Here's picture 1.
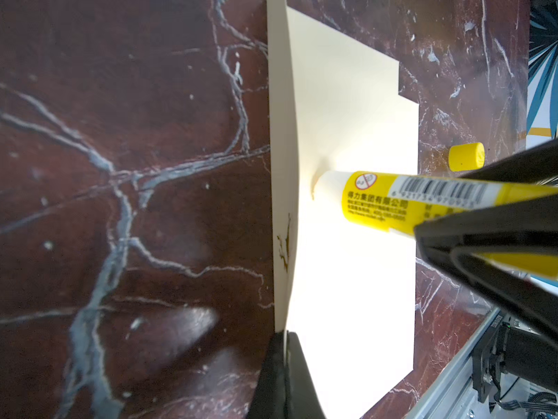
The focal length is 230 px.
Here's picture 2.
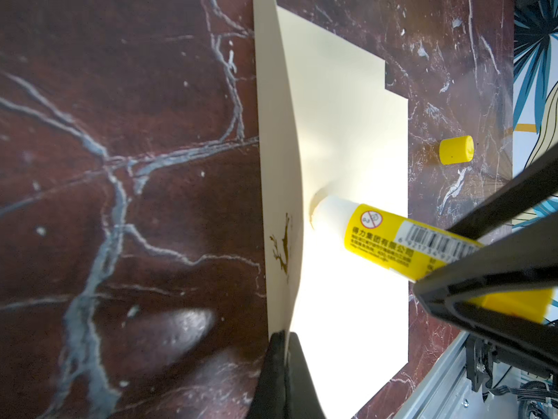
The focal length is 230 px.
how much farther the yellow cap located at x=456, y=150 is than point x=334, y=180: 9.3 cm
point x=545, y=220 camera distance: 6.0 cm
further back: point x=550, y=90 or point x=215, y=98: point x=550, y=90
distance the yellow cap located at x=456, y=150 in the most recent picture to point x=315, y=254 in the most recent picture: 21.0 cm
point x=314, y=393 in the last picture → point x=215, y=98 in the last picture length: 10.5 cm
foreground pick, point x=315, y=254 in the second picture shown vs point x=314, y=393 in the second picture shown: point x=314, y=393 in the second picture shown
